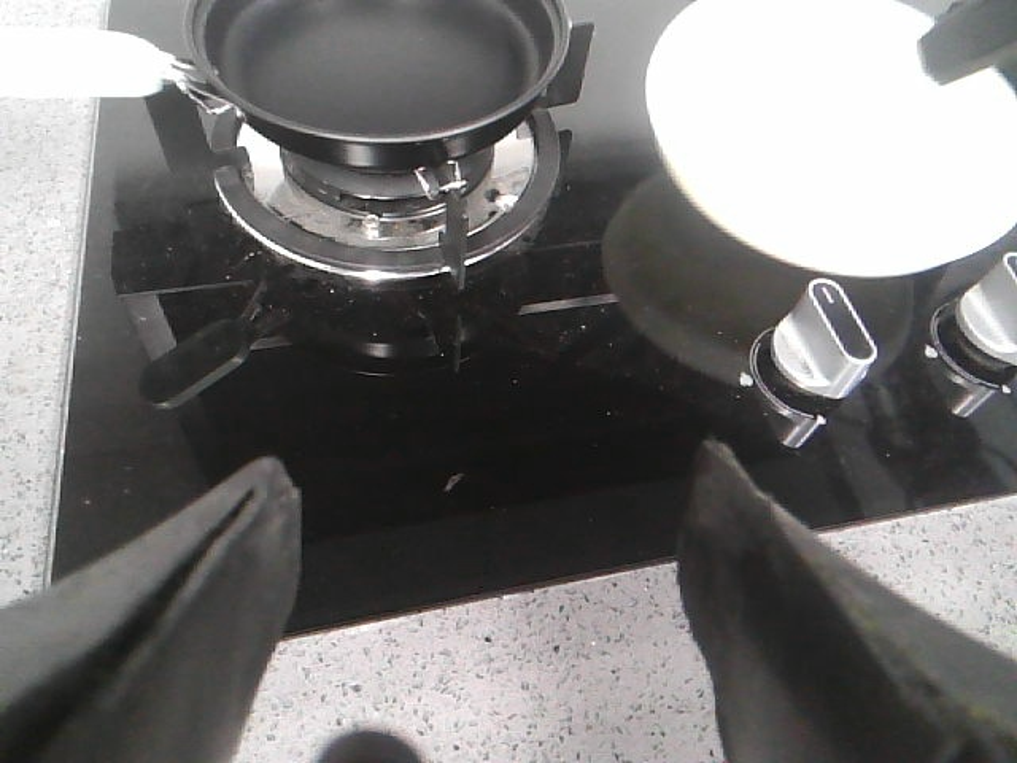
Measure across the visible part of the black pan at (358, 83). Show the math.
Real size: about 13.4 cm
Edge pixels: (210, 85), (547, 85)
Apparent size = 547 - 210 = 337 px
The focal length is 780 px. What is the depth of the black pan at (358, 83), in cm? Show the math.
Depth = focal length * real size / apparent size = 780 * 13.4 / 337 = 31.0 cm
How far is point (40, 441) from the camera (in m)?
0.312
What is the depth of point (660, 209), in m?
0.415
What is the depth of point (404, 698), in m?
0.266
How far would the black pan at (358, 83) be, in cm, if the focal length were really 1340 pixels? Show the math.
Depth = focal length * real size / apparent size = 1340 * 13.4 / 337 = 53.3 cm
